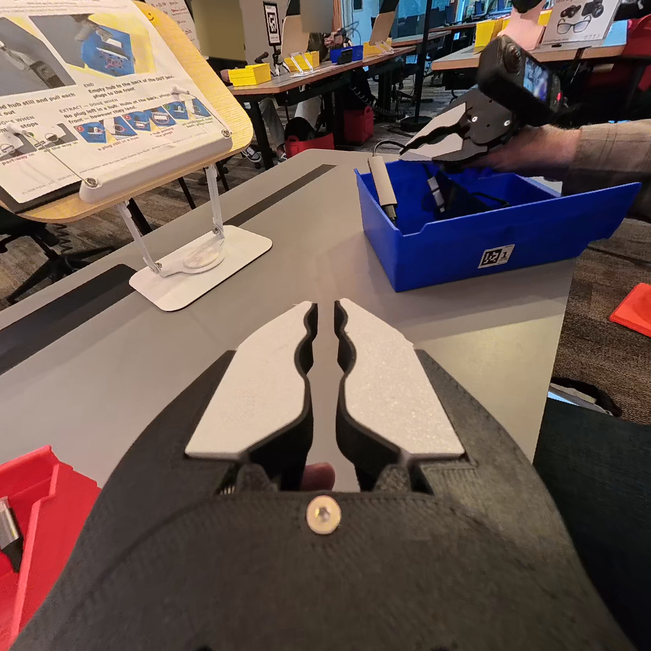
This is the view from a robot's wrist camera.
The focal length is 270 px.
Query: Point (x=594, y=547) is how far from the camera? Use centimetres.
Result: 22.7 centimetres.
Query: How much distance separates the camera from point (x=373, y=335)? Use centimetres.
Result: 10.1 centimetres from the camera.
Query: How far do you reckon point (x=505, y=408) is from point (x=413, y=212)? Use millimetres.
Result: It comes to 357 millimetres.
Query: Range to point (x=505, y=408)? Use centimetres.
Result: Roughly 25.6 centimetres from the viewpoint.
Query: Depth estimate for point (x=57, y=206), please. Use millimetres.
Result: The camera is 298 millimetres from point (x=57, y=206).
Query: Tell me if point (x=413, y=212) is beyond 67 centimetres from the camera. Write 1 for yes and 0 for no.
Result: 0
